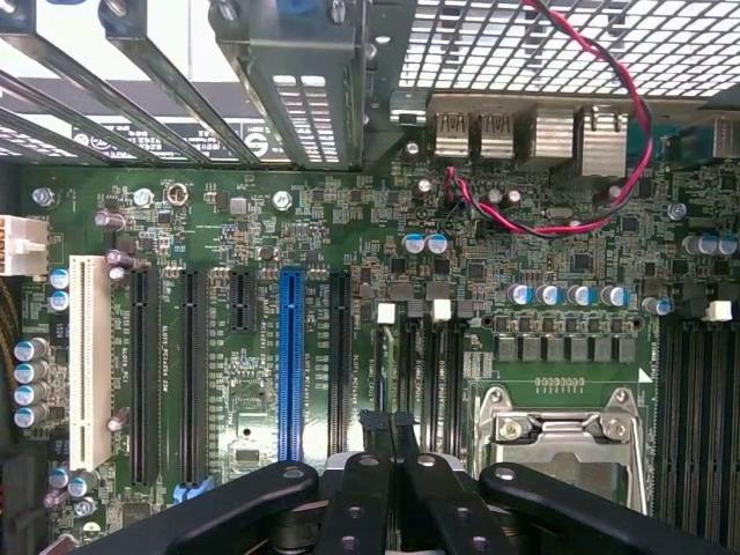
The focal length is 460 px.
What is the true 3D distance from the surface at (x=182, y=444) to the surface at (x=722, y=450)?
about 0.236 meters

What depth does the camera see the surface at (x=41, y=232) at?
about 0.186 meters

From where this photo was taken, how far away is the surface at (x=722, y=450)?
about 0.199 meters

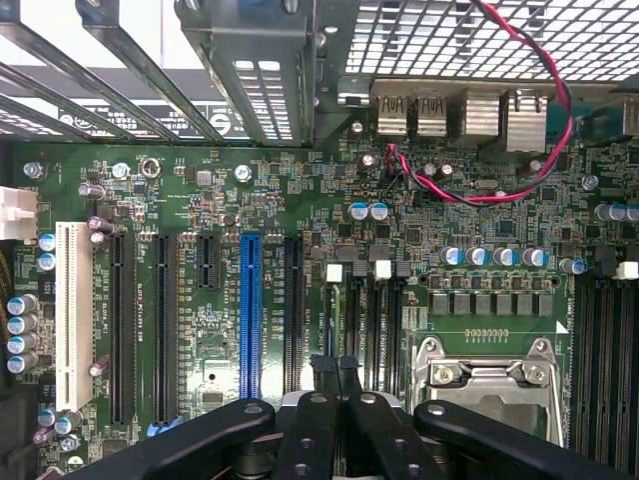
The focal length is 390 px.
What is the true 3D distance from the surface at (x=542, y=199) to the surface at (x=497, y=452)?
about 0.147 meters

What depth does the camera see the surface at (x=195, y=26) at?
about 0.082 meters

From where this photo was taken, how far away is the surface at (x=488, y=382)?
about 0.189 meters

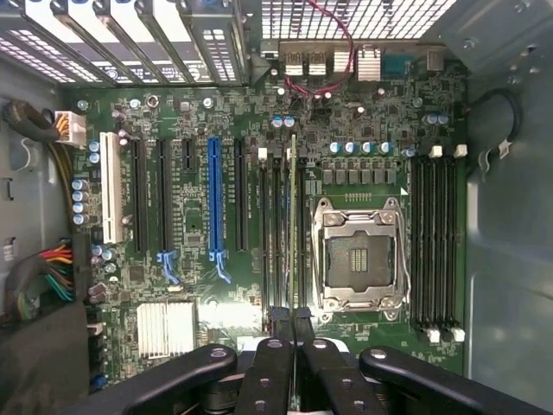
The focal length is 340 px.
What is the true 3D distance from the surface at (x=131, y=98) to the surface at (x=334, y=296)?
about 0.231 meters

What depth does the camera see the surface at (x=175, y=150) at?
about 0.276 meters

From where this photo was taken, how far away is the surface at (x=66, y=328)?
about 0.233 meters

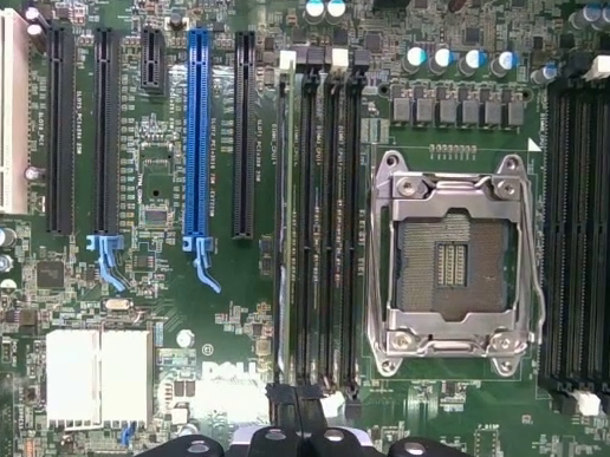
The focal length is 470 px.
What is the true 3D distance from the surface at (x=605, y=411) to the surface at (x=46, y=96)?
about 0.284 meters

What depth does the camera see the surface at (x=21, y=405) at?
about 0.200 meters

From where this photo was taken, how far away is the surface at (x=150, y=299)?
about 0.207 meters

